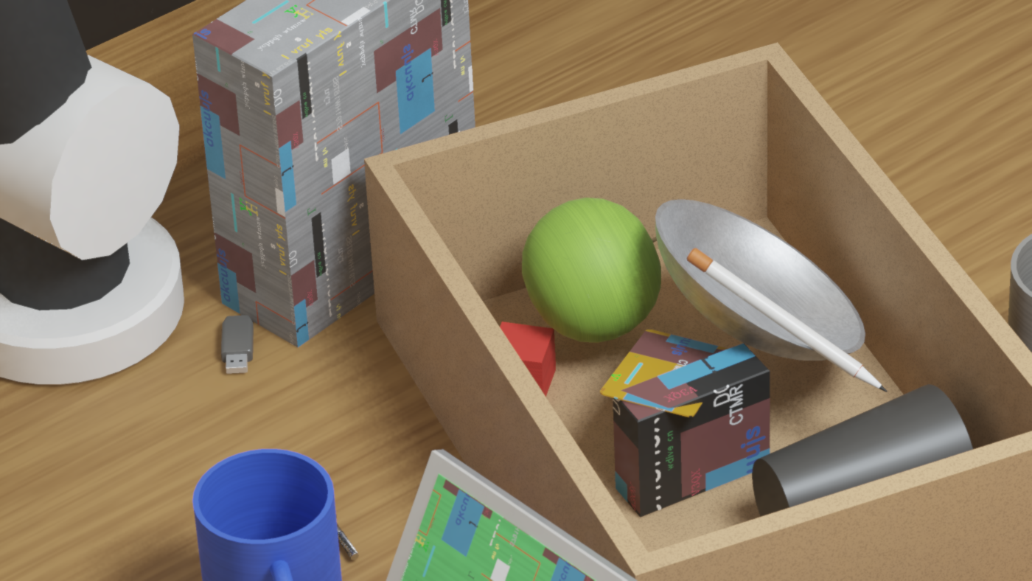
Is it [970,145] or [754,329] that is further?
[970,145]

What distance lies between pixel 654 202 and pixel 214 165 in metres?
0.265

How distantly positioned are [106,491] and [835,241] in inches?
17.43

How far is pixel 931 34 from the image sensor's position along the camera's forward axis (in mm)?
2570

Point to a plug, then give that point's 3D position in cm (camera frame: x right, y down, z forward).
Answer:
(236, 343), at (-16.2, 3.1, 234.5)

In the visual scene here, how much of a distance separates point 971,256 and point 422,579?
523mm

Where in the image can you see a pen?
(781, 317)

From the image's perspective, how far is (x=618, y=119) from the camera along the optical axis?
233.5 centimetres

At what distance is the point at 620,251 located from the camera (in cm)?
226.2

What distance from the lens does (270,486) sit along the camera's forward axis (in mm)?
2155

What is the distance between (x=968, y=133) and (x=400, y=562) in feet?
2.036

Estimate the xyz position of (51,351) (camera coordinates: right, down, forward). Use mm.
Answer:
(-267, 35, 2315)

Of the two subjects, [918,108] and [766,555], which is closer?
[766,555]

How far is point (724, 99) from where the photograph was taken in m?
2.358

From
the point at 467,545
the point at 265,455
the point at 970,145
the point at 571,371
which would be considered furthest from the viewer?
the point at 970,145

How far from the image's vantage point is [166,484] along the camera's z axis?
7.434 ft

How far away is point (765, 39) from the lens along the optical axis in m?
2.573

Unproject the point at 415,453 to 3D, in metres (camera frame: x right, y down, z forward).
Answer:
(-0.057, 0.092, 2.277)

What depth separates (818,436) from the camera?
85.62 inches
